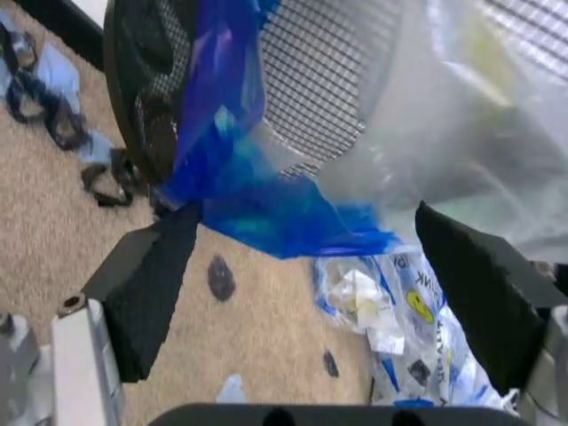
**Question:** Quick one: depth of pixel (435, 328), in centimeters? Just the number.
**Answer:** 80.3

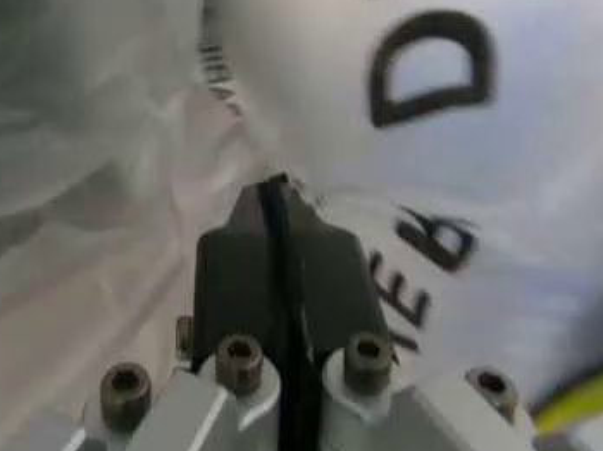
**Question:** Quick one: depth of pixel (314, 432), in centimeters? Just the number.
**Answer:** 9.9

